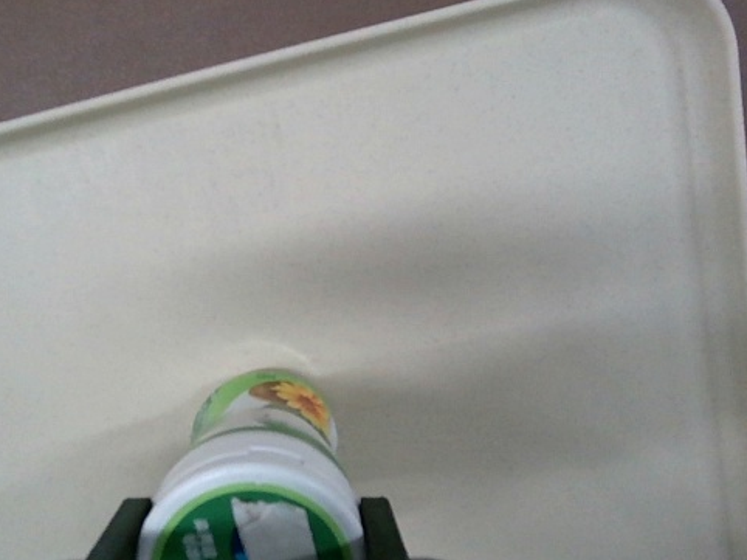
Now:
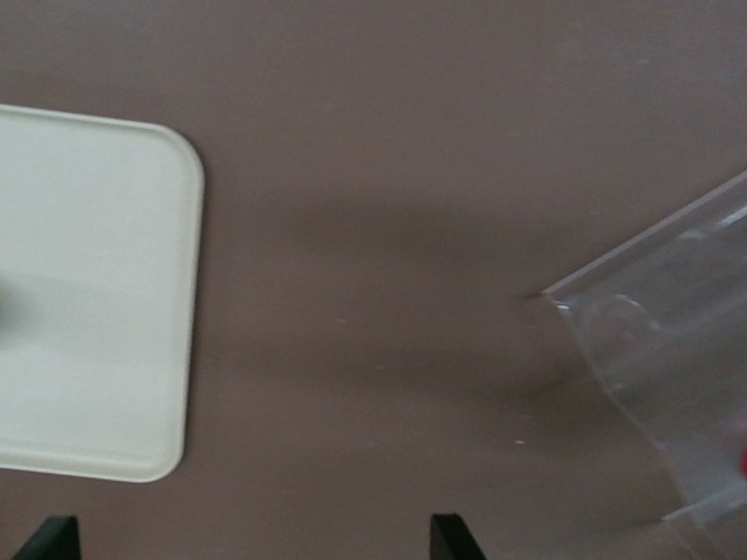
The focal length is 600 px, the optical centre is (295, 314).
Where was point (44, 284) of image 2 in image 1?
[450, 366]
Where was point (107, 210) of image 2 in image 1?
[540, 179]
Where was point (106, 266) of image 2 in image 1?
[557, 288]
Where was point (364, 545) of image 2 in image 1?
out of view
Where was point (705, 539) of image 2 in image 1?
out of view
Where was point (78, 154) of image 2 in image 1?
[465, 92]
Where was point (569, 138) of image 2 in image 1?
out of view
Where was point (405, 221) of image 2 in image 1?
out of view
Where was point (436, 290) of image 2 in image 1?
out of view
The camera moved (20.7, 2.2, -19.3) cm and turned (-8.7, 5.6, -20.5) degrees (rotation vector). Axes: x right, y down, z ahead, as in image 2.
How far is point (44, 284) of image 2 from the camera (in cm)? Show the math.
In image 1: (450, 366)
Lens distortion: small
With the camera's turn undone = (450, 366) rotated by (8.7, -5.6, 20.5) degrees = (378, 316)
Disparity in x = 378 − 44 = 334 px
Pixels from centre = 378 − 295 = 83 px
Depth = (focal length × move right − pixels from centre × move ahead) / disparity = (600 × 20.7 − 83 × (-19.3)) / 334 = (12420 − (-1601.9)) / 334 = 14021.9 / 334 = 42.0 cm
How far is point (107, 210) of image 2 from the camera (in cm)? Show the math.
In image 1: (540, 179)
Lens distortion: small
With the camera's turn undone = (540, 179) rotated by (8.7, -5.6, 20.5) degrees = (529, 174)
Disparity in x = 529 − 107 = 422 px
Pixels from centre = 529 − 295 = 234 px
Depth = (focal length × move right − pixels from centre × move ahead) / disparity = (600 × 20.7 − 234 × (-19.3)) / 422 = (12420 − (-4516.2)) / 422 = 16936.2 / 422 = 40.1 cm
